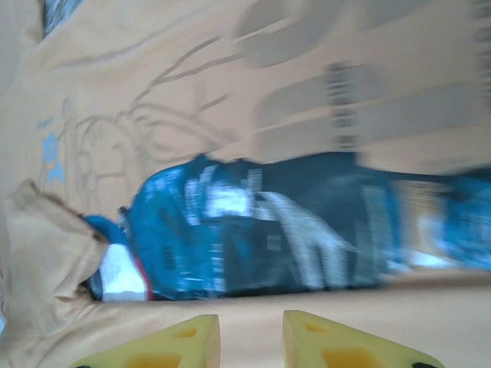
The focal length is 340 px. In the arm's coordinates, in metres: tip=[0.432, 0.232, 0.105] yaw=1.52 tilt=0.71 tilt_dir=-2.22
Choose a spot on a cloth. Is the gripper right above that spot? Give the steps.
Cloth: at (465, 321)
Spot straight below the gripper: (354, 262)
Gap right in the picture ≈ 0.045 m
Gap up in the picture ≈ -0.020 m
Picture right, in the arm's axes = (cos(yaw), sin(yaw)) = (cos(1.52), sin(1.52)) = (0.051, 0.999)
Picture up, in the arm's axes = (-sin(yaw), cos(yaw)) = (-0.999, 0.051)
Move = gap right × picture right + gap up × picture up = 0.045 × (0.051, 0.999) + (-0.020) × (-0.999, 0.051) = (0.022, 0.044) m
New position = tip + move = (0.432, 0.232) + (0.022, 0.044) = (0.454, 0.276) m
Distance to move = √(0.022² + 0.044²) = 0.049 m
Lined up (within 0.02 m)? 0.049 ≥ 0.02, so no
